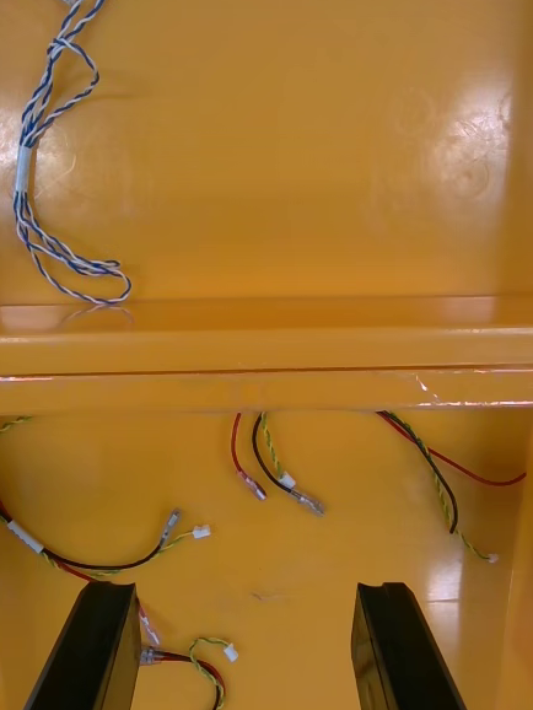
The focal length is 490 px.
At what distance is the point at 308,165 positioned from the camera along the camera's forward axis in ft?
0.736

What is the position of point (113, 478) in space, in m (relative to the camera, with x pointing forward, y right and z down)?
(0.253, -0.081, 0.066)

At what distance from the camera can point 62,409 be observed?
0.179 m

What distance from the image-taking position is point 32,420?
245 mm

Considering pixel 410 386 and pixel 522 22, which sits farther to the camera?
pixel 522 22

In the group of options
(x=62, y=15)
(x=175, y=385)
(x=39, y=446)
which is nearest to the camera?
(x=175, y=385)

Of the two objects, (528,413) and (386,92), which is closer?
(386,92)

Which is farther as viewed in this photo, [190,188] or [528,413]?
[528,413]

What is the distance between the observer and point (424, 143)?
0.738ft

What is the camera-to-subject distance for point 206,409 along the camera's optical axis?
18.2cm

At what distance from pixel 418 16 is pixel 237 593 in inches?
11.82

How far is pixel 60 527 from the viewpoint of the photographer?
0.258 m

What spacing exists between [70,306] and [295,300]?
0.108 meters

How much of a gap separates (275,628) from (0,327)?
0.727 feet

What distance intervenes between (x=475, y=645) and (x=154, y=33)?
36.5 centimetres

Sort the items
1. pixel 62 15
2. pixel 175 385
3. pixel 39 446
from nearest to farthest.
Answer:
pixel 175 385 → pixel 62 15 → pixel 39 446

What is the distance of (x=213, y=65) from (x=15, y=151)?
0.097m

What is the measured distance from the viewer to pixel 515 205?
0.234m

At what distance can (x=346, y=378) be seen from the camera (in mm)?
182

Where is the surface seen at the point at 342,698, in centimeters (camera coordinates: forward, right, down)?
(29.0, 4.6, 20.8)

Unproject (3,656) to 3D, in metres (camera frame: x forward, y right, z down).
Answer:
(0.274, -0.155, 0.178)

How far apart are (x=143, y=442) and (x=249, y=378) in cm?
9.8

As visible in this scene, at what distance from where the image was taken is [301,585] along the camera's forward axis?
27.2cm
